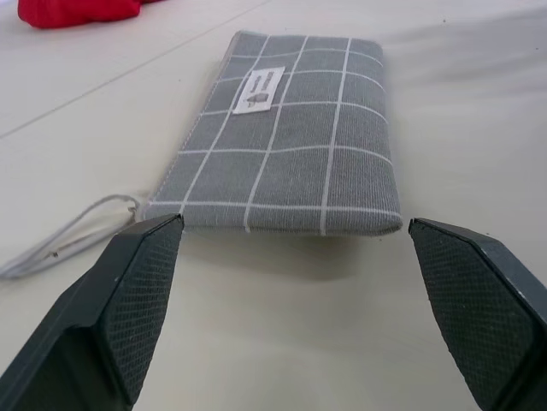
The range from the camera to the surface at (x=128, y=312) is 2.5 inches.
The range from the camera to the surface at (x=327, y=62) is 9.4 inches.
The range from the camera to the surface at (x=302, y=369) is 4.6 inches.
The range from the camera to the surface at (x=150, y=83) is 11.9 inches.
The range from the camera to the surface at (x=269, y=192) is 6.1 inches.
